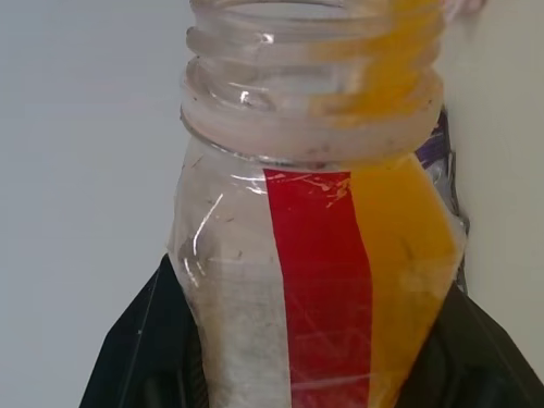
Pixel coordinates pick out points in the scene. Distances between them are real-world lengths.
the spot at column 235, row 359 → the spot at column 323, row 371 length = 14 millimeters
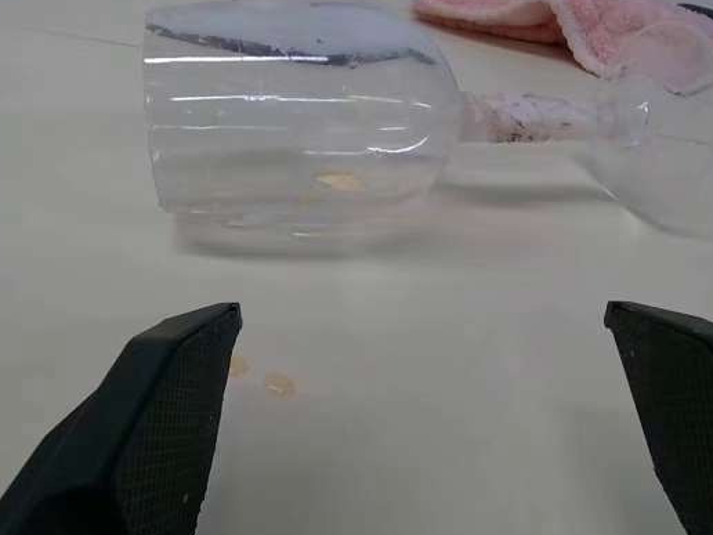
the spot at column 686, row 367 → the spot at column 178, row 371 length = 72 millimeters
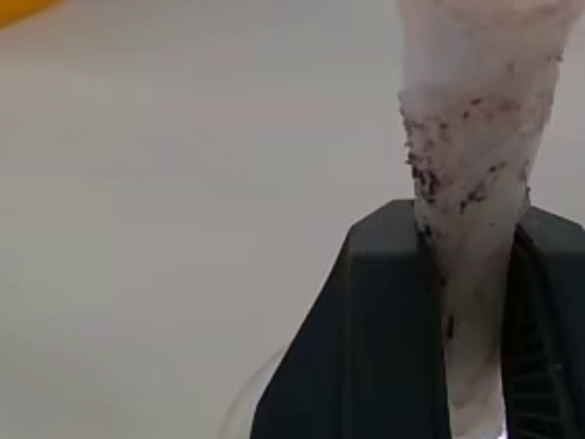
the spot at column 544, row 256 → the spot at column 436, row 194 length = 12 millimeters
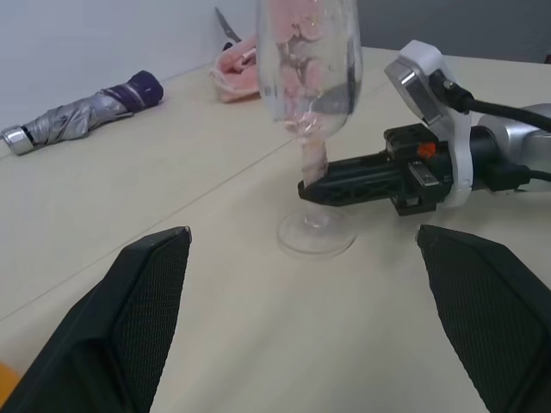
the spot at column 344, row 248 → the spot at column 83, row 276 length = 209 millimeters
